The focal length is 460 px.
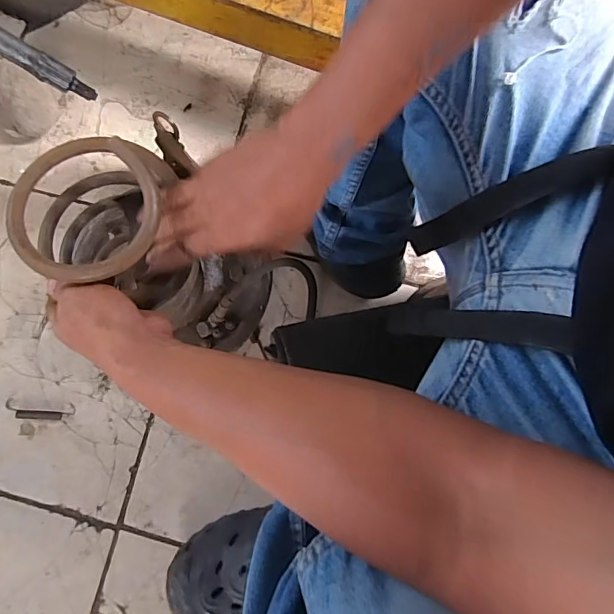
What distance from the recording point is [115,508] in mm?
588

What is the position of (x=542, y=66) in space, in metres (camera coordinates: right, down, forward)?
(0.166, -0.175, 0.347)

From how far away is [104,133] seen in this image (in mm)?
680

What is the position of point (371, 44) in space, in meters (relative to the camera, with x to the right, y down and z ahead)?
(0.038, -0.162, 0.279)

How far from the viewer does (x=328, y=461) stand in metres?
0.24

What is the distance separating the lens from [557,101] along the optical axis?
0.35m

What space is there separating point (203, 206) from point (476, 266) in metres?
0.23

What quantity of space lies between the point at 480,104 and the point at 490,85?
15mm

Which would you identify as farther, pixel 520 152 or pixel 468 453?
pixel 520 152

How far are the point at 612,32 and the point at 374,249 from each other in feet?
0.98

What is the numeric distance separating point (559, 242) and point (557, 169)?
5.2 cm

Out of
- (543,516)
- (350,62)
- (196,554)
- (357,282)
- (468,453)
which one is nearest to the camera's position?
(543,516)

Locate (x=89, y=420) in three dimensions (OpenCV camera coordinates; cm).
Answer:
(-29.2, 14.9, 60.0)

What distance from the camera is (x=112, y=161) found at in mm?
681

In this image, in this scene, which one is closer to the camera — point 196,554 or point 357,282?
point 196,554

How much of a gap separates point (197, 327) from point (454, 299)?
0.32 m

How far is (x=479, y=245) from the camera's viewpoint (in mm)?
391

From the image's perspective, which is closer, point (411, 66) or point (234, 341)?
point (411, 66)

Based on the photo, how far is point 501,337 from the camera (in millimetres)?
351

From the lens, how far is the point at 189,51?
28.95 inches

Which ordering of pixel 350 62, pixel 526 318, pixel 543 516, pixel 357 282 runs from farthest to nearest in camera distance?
pixel 357 282 → pixel 526 318 → pixel 350 62 → pixel 543 516

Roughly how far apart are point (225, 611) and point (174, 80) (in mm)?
744

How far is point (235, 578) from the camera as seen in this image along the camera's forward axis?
541 mm
